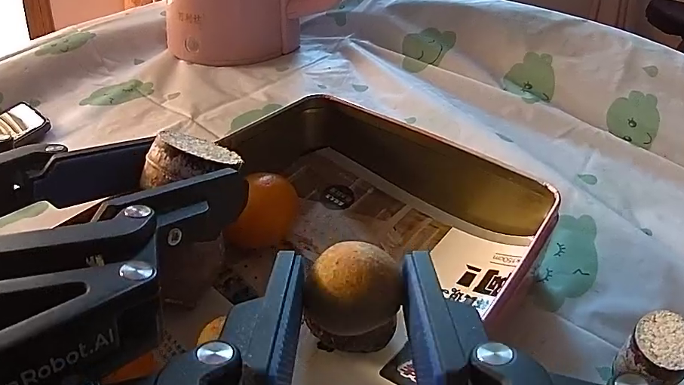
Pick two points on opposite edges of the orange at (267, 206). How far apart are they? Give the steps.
Actual size: about 3.7 cm
Edge pixels: (249, 248), (280, 176)
Size in the image = sqrt((280 - 249)^2 + (248 - 176)^2) = 78 px
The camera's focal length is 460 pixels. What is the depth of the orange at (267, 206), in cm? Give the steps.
Depth = focal length * actual size / size in the image = 460 * 3.7 / 78 = 21.8 cm
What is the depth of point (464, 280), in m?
0.199
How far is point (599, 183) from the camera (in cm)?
26.5
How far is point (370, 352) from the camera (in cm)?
16.9
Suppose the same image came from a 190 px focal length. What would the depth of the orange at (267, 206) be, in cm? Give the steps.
Depth = focal length * actual size / size in the image = 190 * 3.7 / 78 = 9.0 cm
